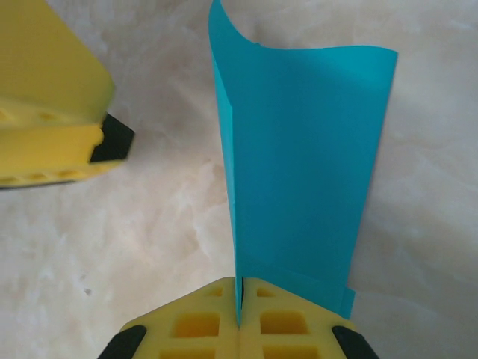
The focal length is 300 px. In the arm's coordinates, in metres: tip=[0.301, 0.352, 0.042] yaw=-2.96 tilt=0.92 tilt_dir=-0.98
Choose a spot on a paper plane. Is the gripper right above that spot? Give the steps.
Paper plane: pixel (299, 164)
Going straight down, the gripper lands at: (275, 294)
Gap right in the picture ≈ 0.016 m
Gap up in the picture ≈ 0.052 m
Picture right, in the arm's axes = (cos(yaw), sin(yaw)) = (cos(-2.96), sin(-2.96)) = (-0.984, -0.181)
Picture up, in the arm's axes = (-sin(yaw), cos(yaw)) = (0.181, -0.984)
Move = gap right × picture right + gap up × picture up = 0.016 × (-0.984, -0.181) + 0.052 × (0.181, -0.984) = (-0.006, -0.054) m
Target = tip + move = (0.301, 0.352) + (-0.006, -0.054) = (0.295, 0.298) m
Length of the move = √((-0.006)² + (-0.054)²) = 0.054 m
Lined up (within 0.02 m)? 0.054 ≥ 0.02, so no
